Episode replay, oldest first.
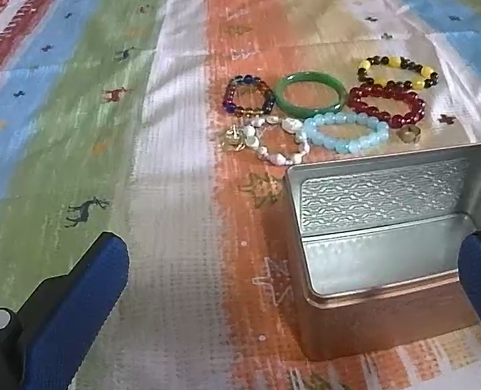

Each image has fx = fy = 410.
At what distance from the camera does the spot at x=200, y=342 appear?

roughly 22 centimetres

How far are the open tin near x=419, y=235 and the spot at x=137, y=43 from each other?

roughly 40 centimetres

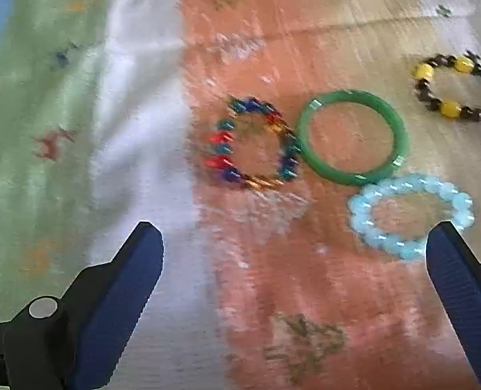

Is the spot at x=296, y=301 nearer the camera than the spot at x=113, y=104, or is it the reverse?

the spot at x=296, y=301

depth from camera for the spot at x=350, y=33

roughly 29 centimetres

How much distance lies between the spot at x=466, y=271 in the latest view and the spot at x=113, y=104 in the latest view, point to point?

roughly 25 centimetres

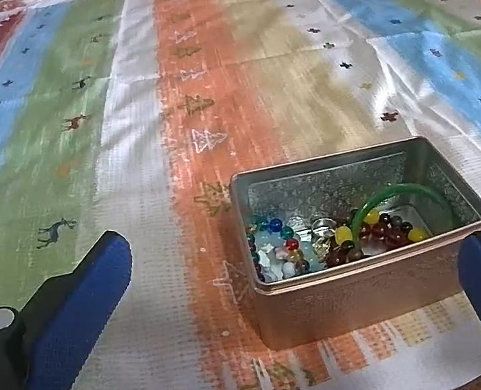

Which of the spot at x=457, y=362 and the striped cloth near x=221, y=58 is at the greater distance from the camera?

the striped cloth near x=221, y=58

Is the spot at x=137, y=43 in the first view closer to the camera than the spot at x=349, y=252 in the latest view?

nope

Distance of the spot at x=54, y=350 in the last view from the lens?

roughly 8 centimetres

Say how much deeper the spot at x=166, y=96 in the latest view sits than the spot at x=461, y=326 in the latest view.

roughly 23 centimetres

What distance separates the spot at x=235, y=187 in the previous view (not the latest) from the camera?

roughly 24 centimetres

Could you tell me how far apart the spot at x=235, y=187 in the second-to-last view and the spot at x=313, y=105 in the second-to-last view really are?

roughly 8 centimetres

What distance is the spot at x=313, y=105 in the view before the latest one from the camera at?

roughly 26 centimetres

